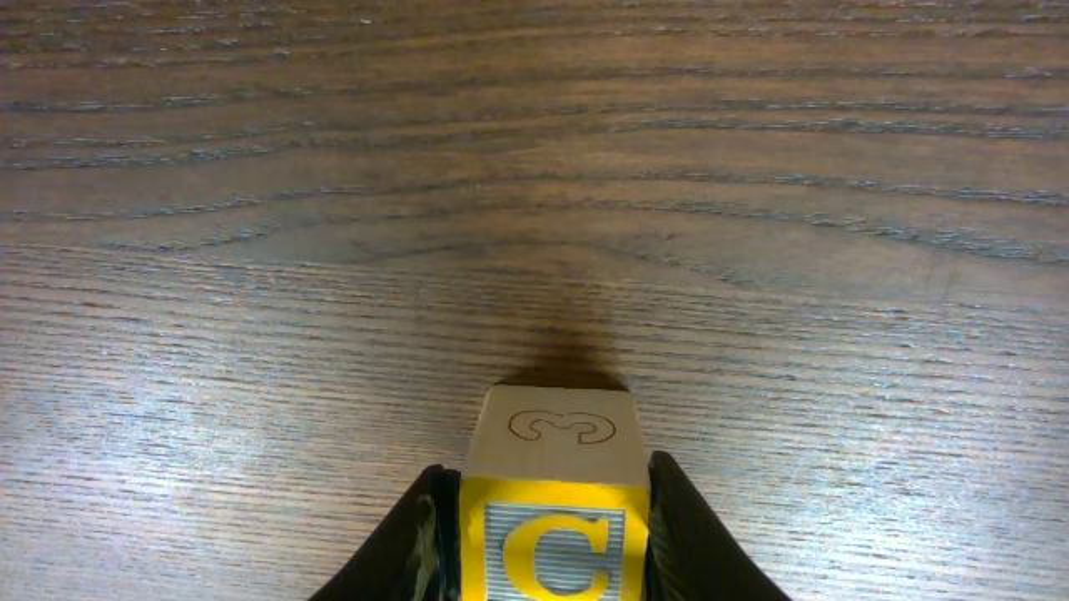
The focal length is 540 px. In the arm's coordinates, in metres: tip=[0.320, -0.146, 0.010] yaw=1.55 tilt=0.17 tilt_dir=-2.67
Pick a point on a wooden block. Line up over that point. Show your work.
Wooden block: at (555, 486)
Spot straight below the gripper: (530, 494)
Offset right in the image ≈ 0.005 m
Offset up in the image ≈ 0.010 m
Image right, in the arm's axes = (cos(yaw), sin(yaw)) = (cos(1.55), sin(1.55)) = (0.021, 1.000)
Image up, in the arm's axes = (-sin(yaw), cos(yaw)) = (-1.000, 0.021)
Move = offset right * image right + offset up * image up = 0.005 * (0.021, 1.000) + 0.010 * (-1.000, 0.021) = (-0.010, 0.005) m
Goal = tip + move = (0.320, -0.146) + (-0.010, 0.005) = (0.310, -0.141) m
Distance to move = sqrt((-0.010)^2 + 0.005^2) = 0.011 m
Lined up to begin with (within 0.02 m)? 0.011 < 0.02, so yes
